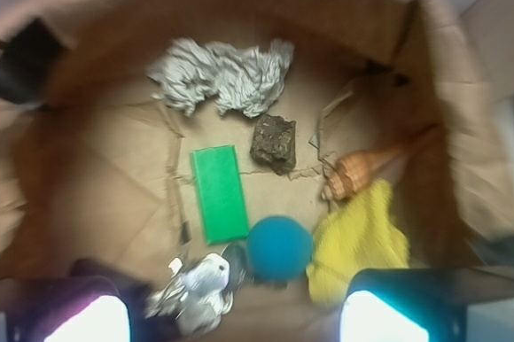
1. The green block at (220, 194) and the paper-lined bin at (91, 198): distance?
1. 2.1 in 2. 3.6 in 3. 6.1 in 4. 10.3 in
2.
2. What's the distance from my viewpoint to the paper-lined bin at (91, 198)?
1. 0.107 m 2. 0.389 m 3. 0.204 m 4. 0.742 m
3.
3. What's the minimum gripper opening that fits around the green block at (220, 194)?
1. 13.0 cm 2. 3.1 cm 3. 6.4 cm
2.
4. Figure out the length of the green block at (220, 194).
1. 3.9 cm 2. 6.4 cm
2.
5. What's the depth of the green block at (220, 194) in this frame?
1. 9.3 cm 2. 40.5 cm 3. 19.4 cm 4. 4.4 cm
3.
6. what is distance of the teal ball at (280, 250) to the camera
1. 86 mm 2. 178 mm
2.
